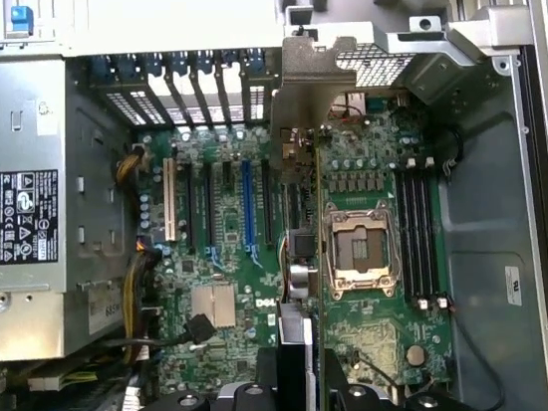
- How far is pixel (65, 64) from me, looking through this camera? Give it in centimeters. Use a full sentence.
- Measured from the camera, pixel (65, 64) is 27.8 cm away.
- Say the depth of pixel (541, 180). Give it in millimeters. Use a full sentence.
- Seen from the camera, pixel (541, 180) lies at a depth of 279 mm.
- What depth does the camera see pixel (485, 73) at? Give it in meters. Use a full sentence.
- From where the picture was taken, pixel (485, 73) is about 0.307 m away.
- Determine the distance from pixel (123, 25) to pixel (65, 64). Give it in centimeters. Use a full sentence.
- Measured in 3D, the distance from pixel (123, 25) to pixel (65, 64) is 21.3 cm.
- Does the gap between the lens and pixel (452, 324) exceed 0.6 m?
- Nope.
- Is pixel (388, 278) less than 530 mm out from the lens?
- Yep.
